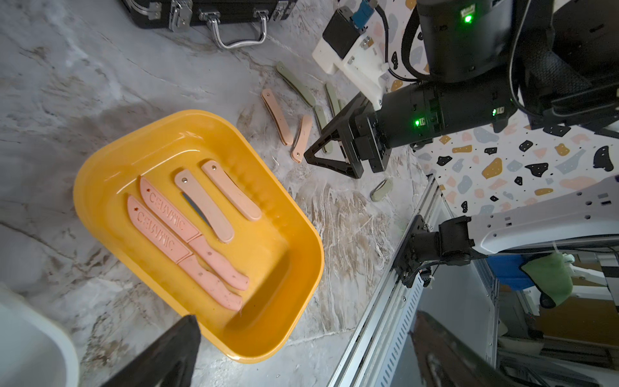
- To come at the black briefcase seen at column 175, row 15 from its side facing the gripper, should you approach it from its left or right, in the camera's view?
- right
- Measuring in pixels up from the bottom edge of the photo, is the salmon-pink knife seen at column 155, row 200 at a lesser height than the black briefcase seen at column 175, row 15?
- yes
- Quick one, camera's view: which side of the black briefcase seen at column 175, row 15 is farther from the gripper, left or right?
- left
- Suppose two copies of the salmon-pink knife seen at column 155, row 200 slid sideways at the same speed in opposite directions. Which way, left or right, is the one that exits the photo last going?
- right
